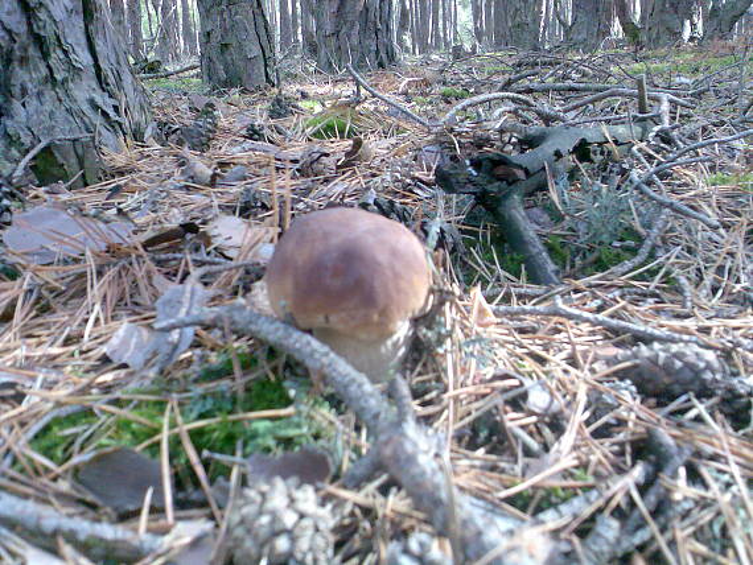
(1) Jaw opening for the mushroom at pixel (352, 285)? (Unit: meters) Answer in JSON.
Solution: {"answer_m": 0.059}
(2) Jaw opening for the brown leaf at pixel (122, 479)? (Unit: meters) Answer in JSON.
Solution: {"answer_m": 0.028}
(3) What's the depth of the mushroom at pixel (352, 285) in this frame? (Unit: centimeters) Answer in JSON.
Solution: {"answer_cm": 22.4}
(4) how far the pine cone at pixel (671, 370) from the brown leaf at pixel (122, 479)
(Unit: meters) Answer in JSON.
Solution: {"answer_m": 0.203}
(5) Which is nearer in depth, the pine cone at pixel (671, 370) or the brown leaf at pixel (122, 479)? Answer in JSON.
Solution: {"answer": "brown leaf"}
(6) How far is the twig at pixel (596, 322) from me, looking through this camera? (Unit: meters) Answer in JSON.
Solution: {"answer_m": 0.295}
